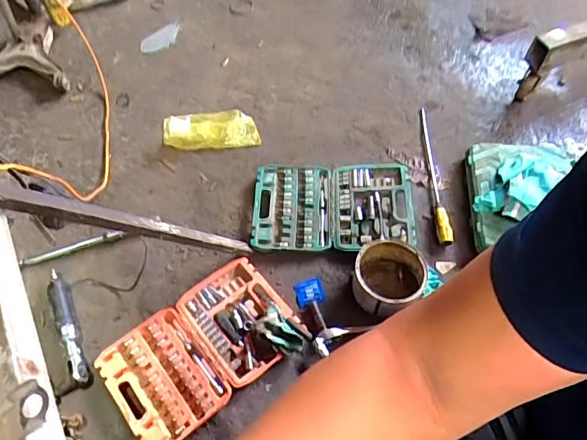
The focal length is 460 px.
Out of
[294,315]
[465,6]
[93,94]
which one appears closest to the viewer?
[294,315]

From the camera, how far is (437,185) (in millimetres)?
1207

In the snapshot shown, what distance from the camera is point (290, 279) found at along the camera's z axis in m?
1.091

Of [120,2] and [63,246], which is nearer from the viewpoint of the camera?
[63,246]

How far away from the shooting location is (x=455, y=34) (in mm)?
1486

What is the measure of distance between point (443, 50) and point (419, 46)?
83 millimetres

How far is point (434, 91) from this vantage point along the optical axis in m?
1.385

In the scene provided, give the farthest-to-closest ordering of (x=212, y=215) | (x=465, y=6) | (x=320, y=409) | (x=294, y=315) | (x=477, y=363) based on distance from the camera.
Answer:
1. (x=465, y=6)
2. (x=212, y=215)
3. (x=294, y=315)
4. (x=320, y=409)
5. (x=477, y=363)

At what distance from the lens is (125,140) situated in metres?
1.275

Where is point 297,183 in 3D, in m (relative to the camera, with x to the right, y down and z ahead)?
(0.011, -0.093, 1.176)

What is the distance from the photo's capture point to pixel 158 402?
3.017 ft

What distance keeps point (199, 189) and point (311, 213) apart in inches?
11.81

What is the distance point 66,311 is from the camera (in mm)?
1016

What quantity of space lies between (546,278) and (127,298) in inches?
37.87

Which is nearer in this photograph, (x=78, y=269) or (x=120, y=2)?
(x=78, y=269)

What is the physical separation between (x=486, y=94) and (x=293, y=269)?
800 millimetres

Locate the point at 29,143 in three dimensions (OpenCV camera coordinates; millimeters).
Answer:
(-737, -215, 1281)

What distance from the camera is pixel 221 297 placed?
3.408 ft

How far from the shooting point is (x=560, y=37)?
47.32 inches

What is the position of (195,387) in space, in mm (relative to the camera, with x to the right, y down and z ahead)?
(-199, 339, 930)

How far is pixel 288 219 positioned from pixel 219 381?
40.9 cm

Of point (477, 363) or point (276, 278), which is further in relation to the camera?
point (276, 278)

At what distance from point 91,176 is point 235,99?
478 mm
